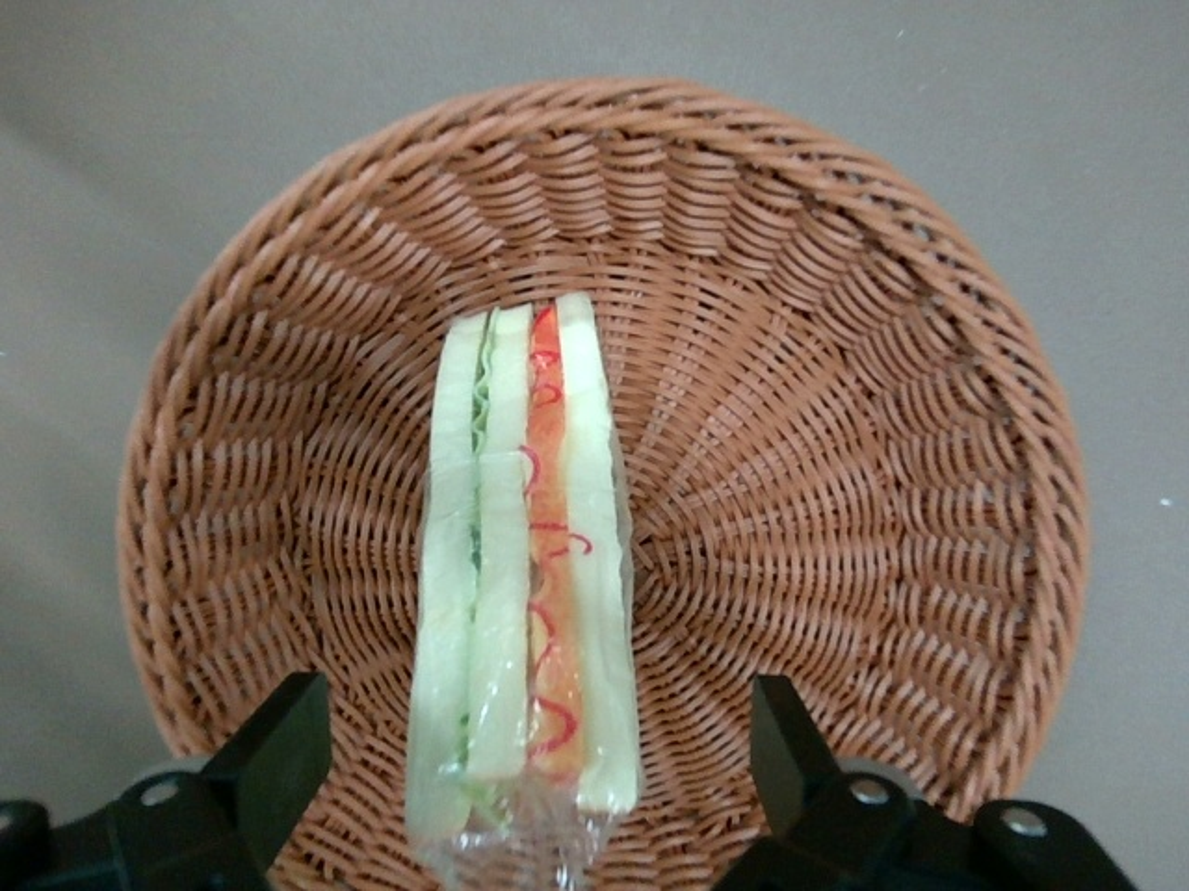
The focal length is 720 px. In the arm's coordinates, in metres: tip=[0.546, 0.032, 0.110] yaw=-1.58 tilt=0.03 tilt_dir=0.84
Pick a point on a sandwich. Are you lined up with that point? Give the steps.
Sandwich: at (521, 596)
Spot straight below the gripper: (546, 685)
Offset right in the picture ≈ -0.006 m
Offset up in the picture ≈ 0.019 m
Picture right, in the arm's axes = (cos(yaw), sin(yaw)) = (cos(-1.58), sin(-1.58)) = (-0.009, -1.000)
Picture up, in the arm's axes = (-sin(yaw), cos(yaw)) = (1.000, -0.009)
Move = offset right × picture right + offset up × picture up = -0.006 × (-0.009, -1.000) + 0.019 × (1.000, -0.009) = (0.019, 0.006) m
Goal = tip + move = (0.546, 0.032) + (0.019, 0.006) = (0.565, 0.038) m
Length of the move = √(0.019² + 0.006²) = 0.01992 m
Lined up (within 0.02 m)? 0.01992 < 0.02, so yes
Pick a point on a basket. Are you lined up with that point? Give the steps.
Basket: at (894, 427)
Spot straight below the gripper: (546, 685)
Offset right in the picture ≈ 0.113 m
Offset up in the picture ≈ 0.047 m
Picture right, in the arm's axes = (cos(yaw), sin(yaw)) = (cos(-1.58), sin(-1.58)) = (-0.009, -1.000)
Picture up, in the arm's axes = (-sin(yaw), cos(yaw)) = (1.000, -0.009)
Move = offset right × picture right + offset up × picture up = 0.113 × (-0.009, -1.000) + 0.047 × (1.000, -0.009) = (0.046, -0.113) m
Goal = tip + move = (0.546, 0.032) + (0.046, -0.113) = (0.592, -0.081) m
Length of the move = √(0.046² + (-0.113)²) = 0.122 m
Lined up (within 0.02 m)? 0.122 ≥ 0.02, so no
